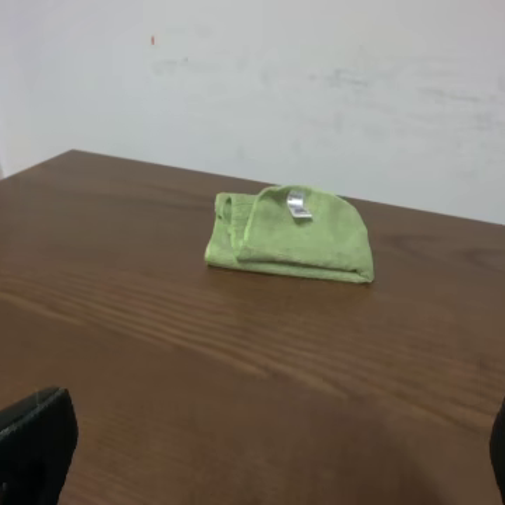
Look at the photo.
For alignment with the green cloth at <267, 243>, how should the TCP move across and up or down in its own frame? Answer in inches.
left 0.6 inches, then down 4.7 inches
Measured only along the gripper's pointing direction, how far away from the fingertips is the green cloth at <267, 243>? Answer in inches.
13.5 inches
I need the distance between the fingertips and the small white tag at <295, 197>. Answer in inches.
16.4 inches
